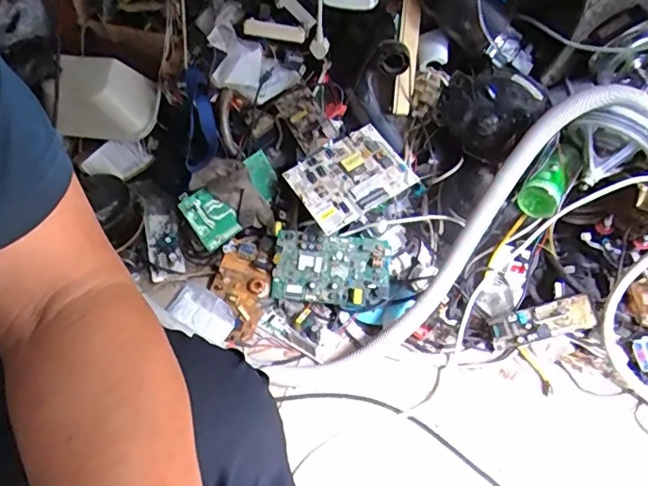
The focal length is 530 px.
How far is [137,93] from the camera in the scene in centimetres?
95.5

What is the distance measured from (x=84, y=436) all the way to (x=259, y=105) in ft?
2.892

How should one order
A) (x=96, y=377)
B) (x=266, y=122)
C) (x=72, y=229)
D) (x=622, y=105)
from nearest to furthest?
(x=96, y=377), (x=72, y=229), (x=622, y=105), (x=266, y=122)

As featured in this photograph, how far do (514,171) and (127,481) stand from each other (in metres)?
0.879

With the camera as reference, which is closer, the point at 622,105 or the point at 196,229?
the point at 622,105

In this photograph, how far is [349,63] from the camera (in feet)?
3.217

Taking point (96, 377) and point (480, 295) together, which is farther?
point (480, 295)

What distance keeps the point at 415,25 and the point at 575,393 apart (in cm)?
71.5

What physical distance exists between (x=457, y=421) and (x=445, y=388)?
2.43 inches

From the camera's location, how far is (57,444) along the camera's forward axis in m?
0.242

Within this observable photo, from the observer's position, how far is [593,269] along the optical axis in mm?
998

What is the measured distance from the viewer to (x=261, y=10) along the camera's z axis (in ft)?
3.033

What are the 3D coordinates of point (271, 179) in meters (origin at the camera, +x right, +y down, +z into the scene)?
(-0.102, -0.124, 1.024)

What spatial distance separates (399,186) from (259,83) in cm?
32.2

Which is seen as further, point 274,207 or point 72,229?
point 274,207

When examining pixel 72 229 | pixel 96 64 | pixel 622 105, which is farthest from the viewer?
pixel 96 64

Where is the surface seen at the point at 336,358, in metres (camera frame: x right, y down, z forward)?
(0.023, 0.205, 0.937)

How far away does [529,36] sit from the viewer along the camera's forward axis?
999 millimetres

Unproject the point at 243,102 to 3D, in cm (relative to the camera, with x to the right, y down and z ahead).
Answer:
(-15.2, -26.5, 99.1)

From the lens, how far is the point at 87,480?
8.95 inches

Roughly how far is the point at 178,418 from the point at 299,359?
66.7 centimetres

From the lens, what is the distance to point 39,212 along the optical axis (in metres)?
0.263

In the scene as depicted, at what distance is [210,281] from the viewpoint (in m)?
0.984
